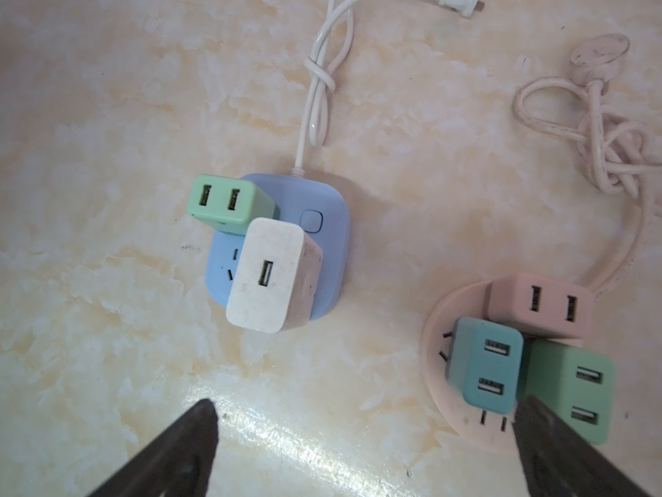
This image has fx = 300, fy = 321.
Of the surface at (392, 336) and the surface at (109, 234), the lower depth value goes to the surface at (392, 336).
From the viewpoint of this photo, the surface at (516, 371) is 142 mm away.
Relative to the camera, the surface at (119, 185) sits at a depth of 292 mm.
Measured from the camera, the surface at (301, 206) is 223 mm away.
